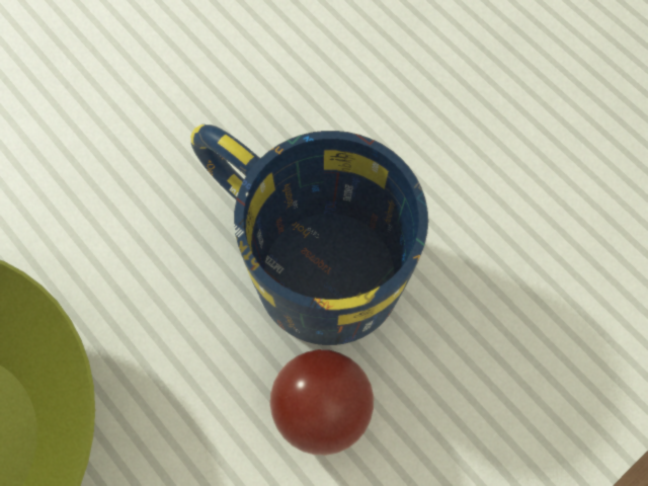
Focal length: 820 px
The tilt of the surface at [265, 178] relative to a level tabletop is 88°.
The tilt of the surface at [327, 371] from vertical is 66°.
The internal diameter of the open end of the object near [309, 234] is 7cm.
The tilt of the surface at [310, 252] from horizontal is 0°.
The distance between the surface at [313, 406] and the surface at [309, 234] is 10cm.
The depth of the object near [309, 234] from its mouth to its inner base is 7cm.
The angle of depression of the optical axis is 68°.
